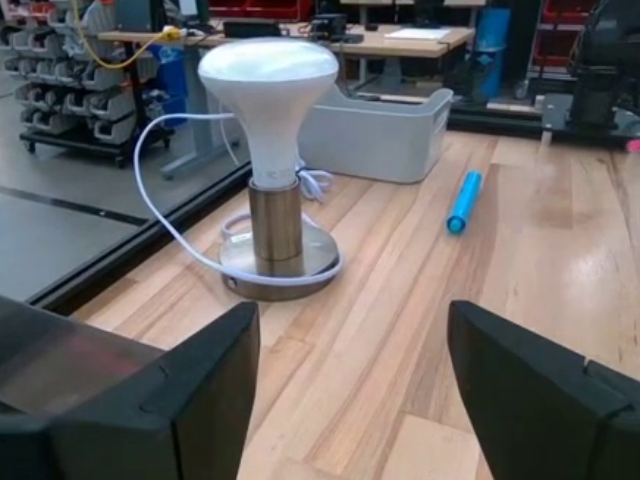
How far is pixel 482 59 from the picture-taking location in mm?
3432

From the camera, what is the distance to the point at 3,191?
2.751 metres

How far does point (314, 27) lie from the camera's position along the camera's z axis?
7.099ft

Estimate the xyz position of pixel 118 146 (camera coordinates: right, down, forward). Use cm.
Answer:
(-131.7, -61.2, 308.3)

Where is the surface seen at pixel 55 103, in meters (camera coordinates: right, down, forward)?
(-1.723, -0.887, 3.058)

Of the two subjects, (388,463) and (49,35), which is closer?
(388,463)

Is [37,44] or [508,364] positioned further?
[37,44]

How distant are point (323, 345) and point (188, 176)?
2712 mm

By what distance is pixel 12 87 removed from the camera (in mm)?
4551

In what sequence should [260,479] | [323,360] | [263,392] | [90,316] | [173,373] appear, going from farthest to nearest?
[90,316] > [323,360] > [263,392] > [260,479] > [173,373]

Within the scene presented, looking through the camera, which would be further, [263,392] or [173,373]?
[263,392]

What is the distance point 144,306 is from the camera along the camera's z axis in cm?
36.4

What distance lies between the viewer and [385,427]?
261mm

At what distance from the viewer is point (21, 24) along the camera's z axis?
307.5 centimetres

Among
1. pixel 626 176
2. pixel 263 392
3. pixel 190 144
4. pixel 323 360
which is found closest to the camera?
pixel 263 392

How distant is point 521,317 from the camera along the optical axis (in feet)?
1.121

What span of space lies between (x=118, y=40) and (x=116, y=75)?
330 mm

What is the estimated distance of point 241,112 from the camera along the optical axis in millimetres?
315

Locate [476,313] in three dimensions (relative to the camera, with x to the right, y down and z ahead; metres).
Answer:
(0.032, 0.015, 0.098)

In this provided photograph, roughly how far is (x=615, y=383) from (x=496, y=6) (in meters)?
4.158

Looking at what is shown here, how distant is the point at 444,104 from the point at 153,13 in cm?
245.1

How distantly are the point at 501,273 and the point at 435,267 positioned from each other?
0.174ft

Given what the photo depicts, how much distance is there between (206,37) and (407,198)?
209.8cm
